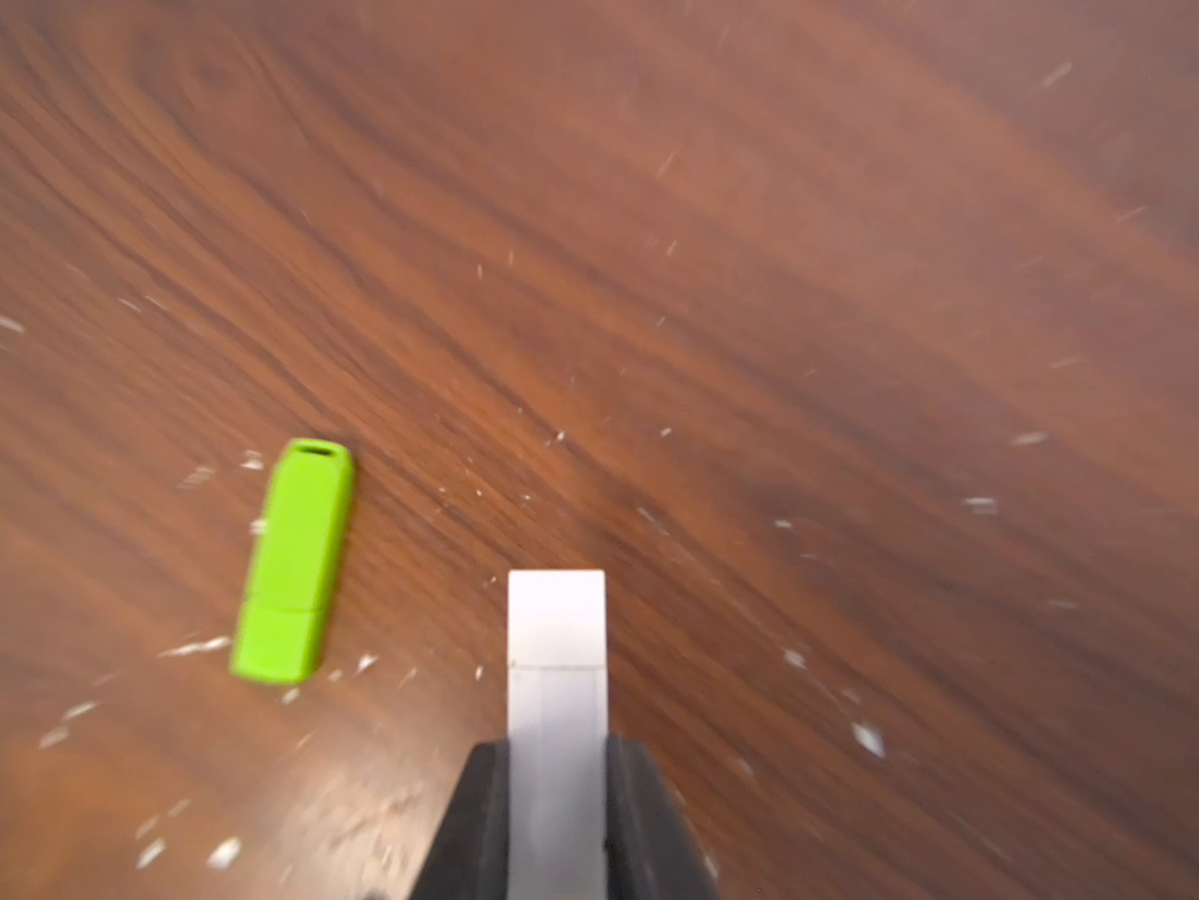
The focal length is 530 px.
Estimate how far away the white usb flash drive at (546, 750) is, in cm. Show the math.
True size: about 1.5 cm
Opposite edges: (510, 750), (605, 750)
Apparent size = 605 - 510 = 95 px
Depth = focal length * true size / apparent size = 530 * 1.5 / 95 = 8.4 cm
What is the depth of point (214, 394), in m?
0.154
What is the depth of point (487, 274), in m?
0.162
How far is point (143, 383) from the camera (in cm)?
15.5
